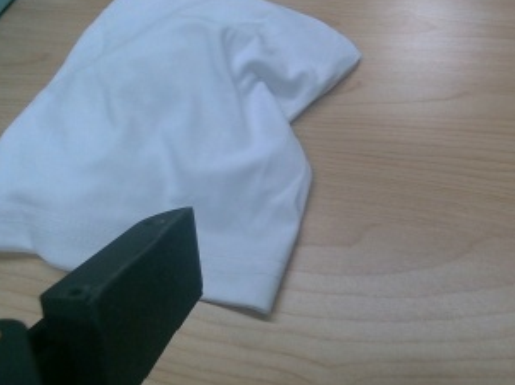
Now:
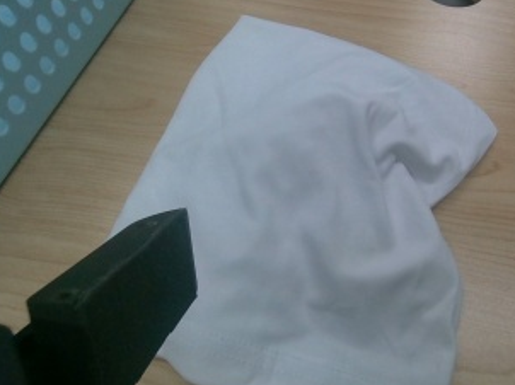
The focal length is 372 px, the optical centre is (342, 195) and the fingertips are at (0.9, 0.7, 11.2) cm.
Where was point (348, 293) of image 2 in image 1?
[201, 185]
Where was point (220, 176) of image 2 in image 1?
[90, 97]
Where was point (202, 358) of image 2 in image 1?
[62, 241]
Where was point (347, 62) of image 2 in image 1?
[214, 1]
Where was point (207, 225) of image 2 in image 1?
[74, 137]
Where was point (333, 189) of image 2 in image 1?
[191, 101]
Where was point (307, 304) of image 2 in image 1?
[168, 197]
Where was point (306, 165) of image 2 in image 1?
[167, 82]
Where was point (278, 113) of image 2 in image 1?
[145, 42]
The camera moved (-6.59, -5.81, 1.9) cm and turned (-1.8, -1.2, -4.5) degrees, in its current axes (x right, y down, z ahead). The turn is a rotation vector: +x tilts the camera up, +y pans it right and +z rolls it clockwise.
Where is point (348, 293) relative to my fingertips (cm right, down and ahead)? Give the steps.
In image 1: (201, 185)
Lens distortion: small
Corrected for the turn = (201, 185) rotated by (1.8, 1.2, 4.5) degrees = (211, 163)
Shift in x = 211 - 348 = -137 px
Pixels from centre = 211 - 342 = -131 px
Depth = (focal length · move right - pixels from centre · move ahead) / shift = (372 · (-6.59) - (-131) · 1.9) / (-137) = (-2451.48 - (-248.9)) / (-137) = -2202.58 / (-137) = 16.1 cm
Right of the camera = (x - centre x) · depth / focal length = (348 - 342) · 16.1 / 372 = 0.3 cm
Down from the camera = (y - centre y) · depth / focal length = (293 - 195) · 16.1 / 372 = 4.2 cm
Offset = (right, down, depth) - fingertips = (0.3, 4.2, 16.1) - (0.9, 0.7, 11.2) = (-0.6, 3.5, 4.9) cm
Between the fingers? no
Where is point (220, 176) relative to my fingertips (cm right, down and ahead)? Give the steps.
In image 1: (90, 97)
Lens distortion: small
Corrected for the turn = (90, 97) rotated by (1.8, 1.2, 4.5) degrees = (108, 67)
Shift in x = 108 - 220 = -112 px
Pixels from centre = 108 - 342 = -234 px
Depth = (focal length · move right - pixels from centre · move ahead) / shift = (372 · (-6.59) - (-234) · 1.9) / (-112) = (-2451.48 - (-444.6)) / (-112) = -2006.88 / (-112) = 17.9 cm
Right of the camera = (x - centre x) · depth / focal length = (220 - 342) · 17.9 / 372 = -5.9 cm
Down from the camera = (y - centre y) · depth / focal length = (176 - 195) · 17.9 / 372 = -0.9 cm
Offset = (right, down, depth) - fingertips = (-5.9, -0.9, 17.9) - (0.9, 0.7, 11.2) = (-6.8, -1.6, 6.7) cm
Between the fingers? no
